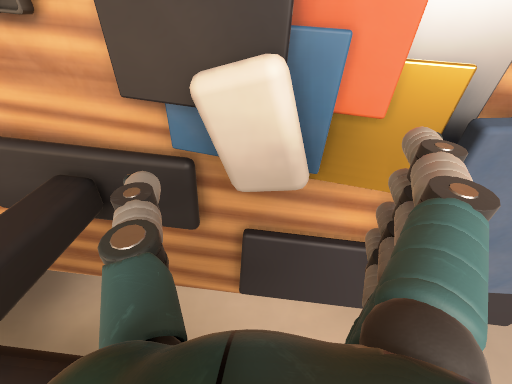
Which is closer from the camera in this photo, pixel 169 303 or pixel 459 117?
pixel 169 303

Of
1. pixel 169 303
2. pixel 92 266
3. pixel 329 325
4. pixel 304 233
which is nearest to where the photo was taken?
pixel 169 303

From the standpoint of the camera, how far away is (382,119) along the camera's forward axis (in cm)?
20.8

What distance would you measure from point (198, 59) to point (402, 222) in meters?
0.19

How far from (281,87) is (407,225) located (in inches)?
5.05

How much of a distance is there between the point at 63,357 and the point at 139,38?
231 mm

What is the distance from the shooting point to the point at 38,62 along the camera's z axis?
230 mm

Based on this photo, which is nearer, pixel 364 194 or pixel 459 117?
pixel 459 117

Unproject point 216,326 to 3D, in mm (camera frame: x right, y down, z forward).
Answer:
(-152, 517, 922)

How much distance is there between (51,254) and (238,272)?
25.4 cm

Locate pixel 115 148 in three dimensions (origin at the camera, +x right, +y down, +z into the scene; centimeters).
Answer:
(-16.4, -5.1, 28.0)

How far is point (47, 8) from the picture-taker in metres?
0.20

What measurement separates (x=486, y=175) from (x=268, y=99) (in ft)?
0.63

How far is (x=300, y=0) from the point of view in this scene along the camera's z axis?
0.17 metres

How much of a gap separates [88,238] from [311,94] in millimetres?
397

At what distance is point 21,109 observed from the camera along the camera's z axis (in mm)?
261

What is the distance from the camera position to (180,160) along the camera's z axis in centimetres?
26.6

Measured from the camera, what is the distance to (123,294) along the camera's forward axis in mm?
77

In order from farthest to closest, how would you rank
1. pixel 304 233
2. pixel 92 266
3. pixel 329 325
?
pixel 329 325 > pixel 92 266 > pixel 304 233

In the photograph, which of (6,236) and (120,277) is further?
(6,236)

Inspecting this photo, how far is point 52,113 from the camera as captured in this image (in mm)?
260

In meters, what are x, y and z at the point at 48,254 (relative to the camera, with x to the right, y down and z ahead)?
(-0.196, 0.059, 0.227)

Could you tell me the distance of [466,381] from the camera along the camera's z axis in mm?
32
